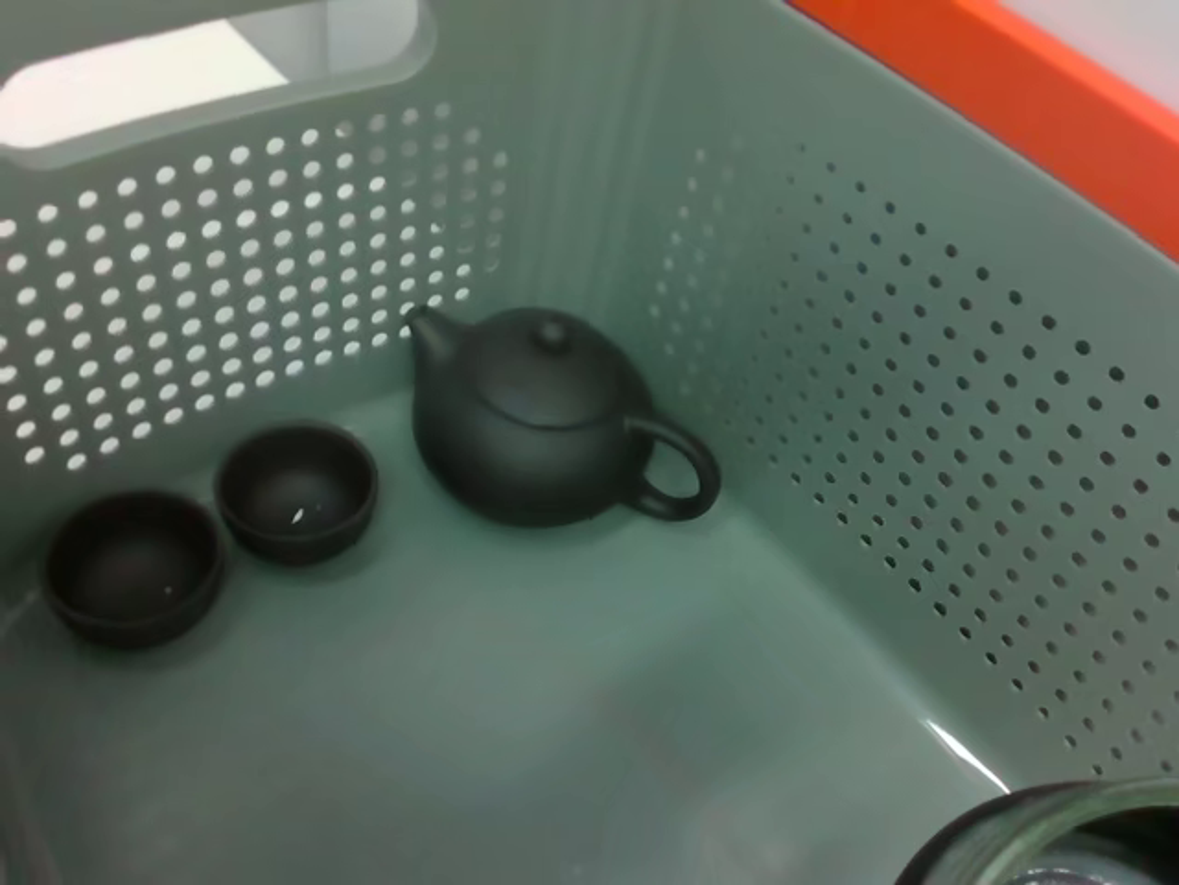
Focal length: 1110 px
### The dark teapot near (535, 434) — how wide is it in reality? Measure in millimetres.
roughly 83 millimetres

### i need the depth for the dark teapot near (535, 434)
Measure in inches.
roughly 13.6 inches

